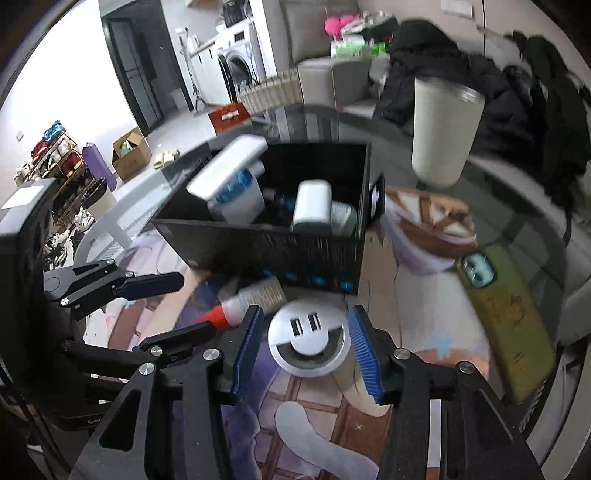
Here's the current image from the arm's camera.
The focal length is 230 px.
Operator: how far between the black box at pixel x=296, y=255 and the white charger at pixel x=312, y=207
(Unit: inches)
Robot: The distance is about 1.4 in.
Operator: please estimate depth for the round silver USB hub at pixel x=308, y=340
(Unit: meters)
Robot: 0.148 m or so.
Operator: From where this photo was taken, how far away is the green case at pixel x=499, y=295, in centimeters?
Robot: About 14.5 cm from the camera.
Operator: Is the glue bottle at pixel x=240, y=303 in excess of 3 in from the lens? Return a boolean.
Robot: true
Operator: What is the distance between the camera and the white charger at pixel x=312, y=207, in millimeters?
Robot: Looks like 157 mm.
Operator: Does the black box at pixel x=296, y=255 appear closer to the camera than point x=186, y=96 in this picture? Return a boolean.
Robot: true
